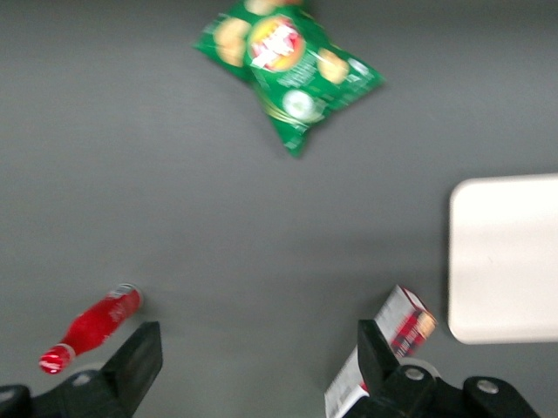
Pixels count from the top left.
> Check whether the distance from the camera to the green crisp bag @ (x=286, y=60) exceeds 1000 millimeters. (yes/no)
no
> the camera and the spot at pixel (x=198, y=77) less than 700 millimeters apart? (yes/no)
yes
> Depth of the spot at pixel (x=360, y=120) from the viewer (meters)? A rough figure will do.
~0.51 meters
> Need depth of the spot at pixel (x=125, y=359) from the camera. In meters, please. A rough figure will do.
~0.12 meters
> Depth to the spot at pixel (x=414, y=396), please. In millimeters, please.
~93 millimeters
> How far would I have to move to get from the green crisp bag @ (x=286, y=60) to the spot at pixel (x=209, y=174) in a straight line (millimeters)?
~207 millimeters
